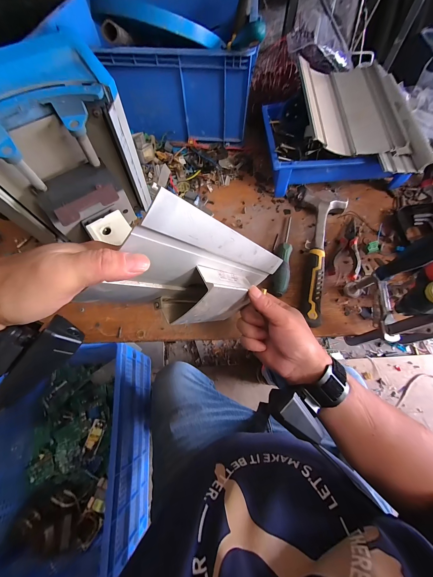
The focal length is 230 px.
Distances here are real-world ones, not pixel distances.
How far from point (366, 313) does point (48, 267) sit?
1.531ft

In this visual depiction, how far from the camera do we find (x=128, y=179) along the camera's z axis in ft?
1.361

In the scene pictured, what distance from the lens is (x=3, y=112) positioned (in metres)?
0.257

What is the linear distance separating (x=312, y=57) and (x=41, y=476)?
4.758 feet

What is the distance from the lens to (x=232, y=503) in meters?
0.246

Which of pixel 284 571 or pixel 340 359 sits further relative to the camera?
pixel 340 359

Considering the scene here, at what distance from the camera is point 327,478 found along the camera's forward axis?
0.902ft

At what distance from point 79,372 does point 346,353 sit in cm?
114.8

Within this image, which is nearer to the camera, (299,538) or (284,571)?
(284,571)

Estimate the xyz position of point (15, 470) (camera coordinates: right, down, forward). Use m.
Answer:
(-0.720, 0.650, 0.812)

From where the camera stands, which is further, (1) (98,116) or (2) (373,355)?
(2) (373,355)

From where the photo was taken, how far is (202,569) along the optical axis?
194 mm

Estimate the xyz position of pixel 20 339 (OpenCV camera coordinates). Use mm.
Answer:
(-143, 37, 166)

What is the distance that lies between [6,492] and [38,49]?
1.223 meters

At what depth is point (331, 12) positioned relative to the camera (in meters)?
0.794

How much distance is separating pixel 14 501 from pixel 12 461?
12.8cm

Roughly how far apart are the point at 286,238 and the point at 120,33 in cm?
49.1

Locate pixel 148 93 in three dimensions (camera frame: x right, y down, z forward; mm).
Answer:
(-156, -451, 525)

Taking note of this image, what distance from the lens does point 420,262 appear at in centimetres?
29.5

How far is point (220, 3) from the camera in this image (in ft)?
1.843

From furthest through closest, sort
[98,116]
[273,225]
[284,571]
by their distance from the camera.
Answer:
[273,225], [98,116], [284,571]

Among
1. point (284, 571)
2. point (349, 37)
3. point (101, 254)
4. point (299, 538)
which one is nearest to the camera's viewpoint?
point (101, 254)

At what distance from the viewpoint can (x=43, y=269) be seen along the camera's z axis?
0.130 m
